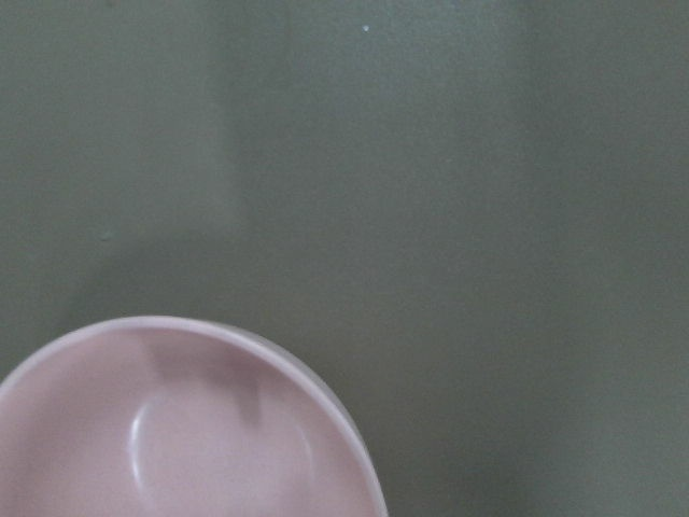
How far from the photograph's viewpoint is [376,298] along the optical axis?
186 millimetres

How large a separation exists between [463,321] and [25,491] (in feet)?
0.532

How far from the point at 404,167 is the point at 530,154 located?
0.045 meters

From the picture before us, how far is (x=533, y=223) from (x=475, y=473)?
0.310 feet

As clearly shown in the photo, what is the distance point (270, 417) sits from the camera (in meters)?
0.182

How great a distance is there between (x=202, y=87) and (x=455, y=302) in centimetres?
12.5

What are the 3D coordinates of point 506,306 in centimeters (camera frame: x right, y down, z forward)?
(5.8, 1.8, 18.1)

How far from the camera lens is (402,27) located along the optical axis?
0.592ft

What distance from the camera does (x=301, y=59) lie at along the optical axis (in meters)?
0.185

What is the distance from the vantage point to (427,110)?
18.1 cm

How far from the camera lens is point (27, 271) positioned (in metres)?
0.201

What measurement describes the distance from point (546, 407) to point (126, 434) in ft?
0.506

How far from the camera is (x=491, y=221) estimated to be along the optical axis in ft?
0.591

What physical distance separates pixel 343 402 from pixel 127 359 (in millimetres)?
79

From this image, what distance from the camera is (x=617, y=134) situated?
0.570 feet

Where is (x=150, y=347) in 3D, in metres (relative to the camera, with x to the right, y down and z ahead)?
(-0.067, 0.031, 0.171)

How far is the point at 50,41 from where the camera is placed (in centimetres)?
19.6

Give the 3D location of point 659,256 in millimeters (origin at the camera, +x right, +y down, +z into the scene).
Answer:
(110, 0, 174)
